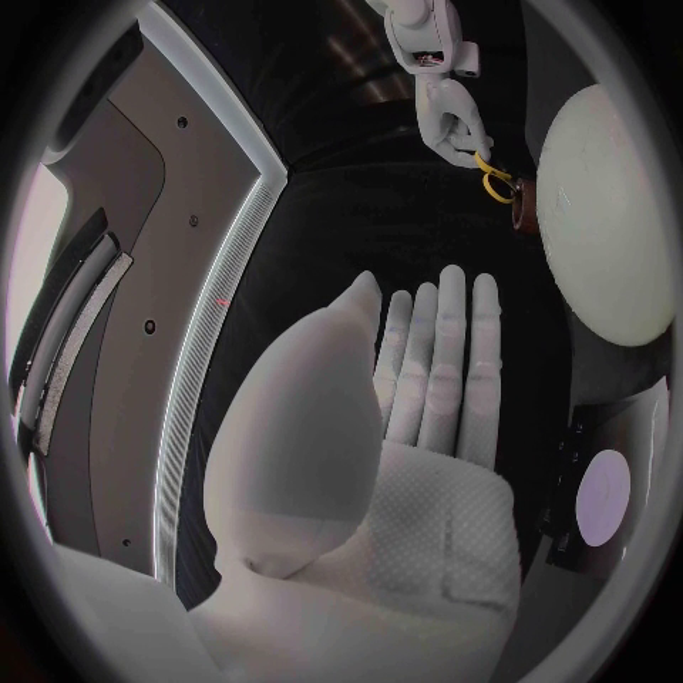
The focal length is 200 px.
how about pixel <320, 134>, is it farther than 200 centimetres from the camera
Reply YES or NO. NO
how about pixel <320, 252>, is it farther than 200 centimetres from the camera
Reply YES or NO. NO
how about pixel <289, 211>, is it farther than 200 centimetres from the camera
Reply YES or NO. NO
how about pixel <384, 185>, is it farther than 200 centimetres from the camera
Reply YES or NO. NO
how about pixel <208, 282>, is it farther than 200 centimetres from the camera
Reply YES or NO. NO
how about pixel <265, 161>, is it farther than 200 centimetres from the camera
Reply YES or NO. NO
